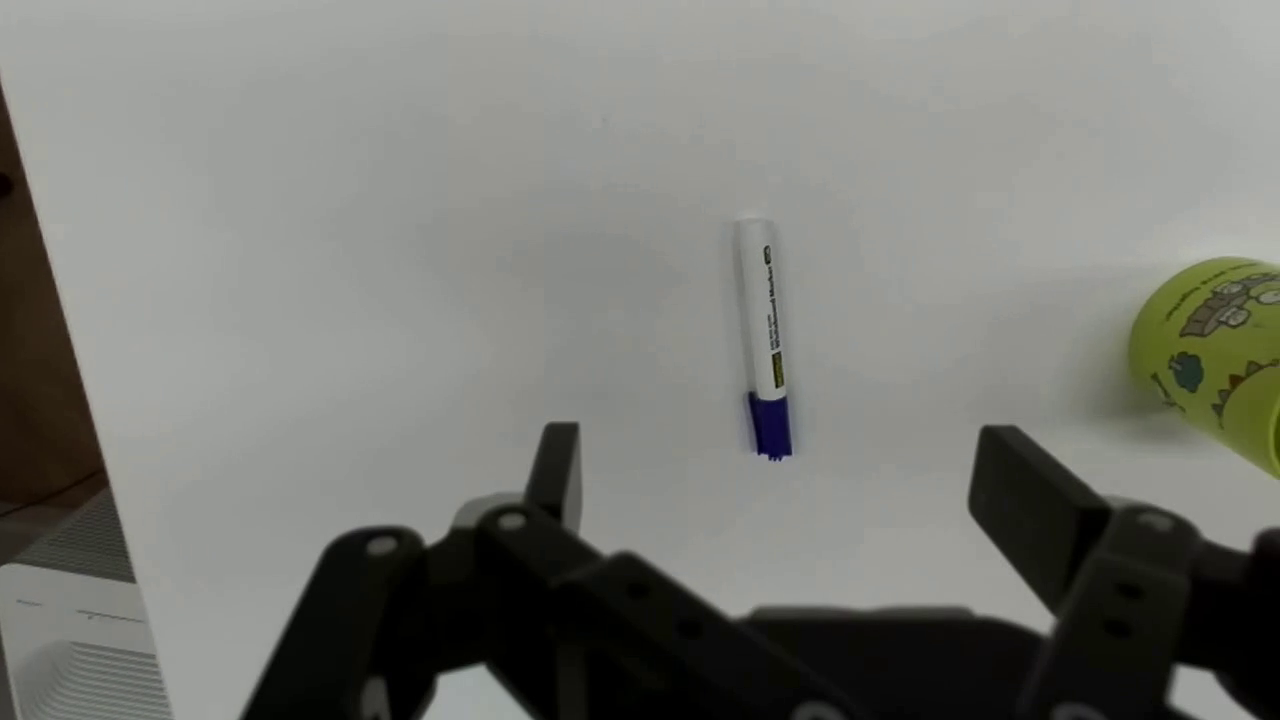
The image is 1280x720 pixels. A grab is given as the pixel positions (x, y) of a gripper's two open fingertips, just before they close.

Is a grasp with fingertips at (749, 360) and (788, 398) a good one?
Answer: No

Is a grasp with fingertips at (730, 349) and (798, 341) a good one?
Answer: Yes

